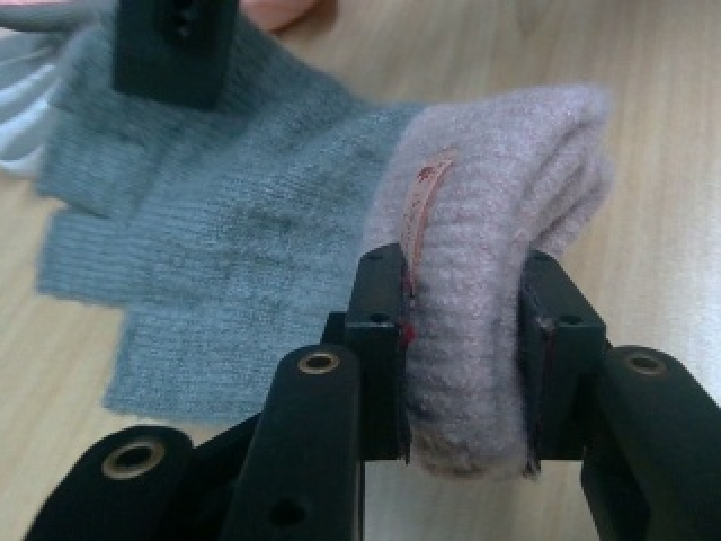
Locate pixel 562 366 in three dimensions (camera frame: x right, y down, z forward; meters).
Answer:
(0.030, 0.014, 0.070)

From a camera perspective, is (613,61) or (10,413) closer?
(613,61)

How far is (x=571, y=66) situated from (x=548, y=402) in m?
0.140

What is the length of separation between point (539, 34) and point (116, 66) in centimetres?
14.8

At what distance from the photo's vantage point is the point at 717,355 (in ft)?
0.365

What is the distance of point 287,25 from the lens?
0.806 ft

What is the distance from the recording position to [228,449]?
0.069 meters

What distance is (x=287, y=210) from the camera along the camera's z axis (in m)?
0.150

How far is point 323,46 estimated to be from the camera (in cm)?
22.7

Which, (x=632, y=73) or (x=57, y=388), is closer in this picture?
(x=632, y=73)

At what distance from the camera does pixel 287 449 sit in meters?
0.055

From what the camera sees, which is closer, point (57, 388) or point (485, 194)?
point (485, 194)

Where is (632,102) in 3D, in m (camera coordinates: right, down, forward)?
(0.088, -0.055, 0.151)

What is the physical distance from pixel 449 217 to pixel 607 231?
6.9 centimetres

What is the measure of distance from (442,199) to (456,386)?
37 millimetres

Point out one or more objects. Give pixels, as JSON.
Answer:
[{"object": "knitted glove", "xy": [235, 213]}]

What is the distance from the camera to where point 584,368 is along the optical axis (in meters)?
0.070

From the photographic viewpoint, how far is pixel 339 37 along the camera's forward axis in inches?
8.89
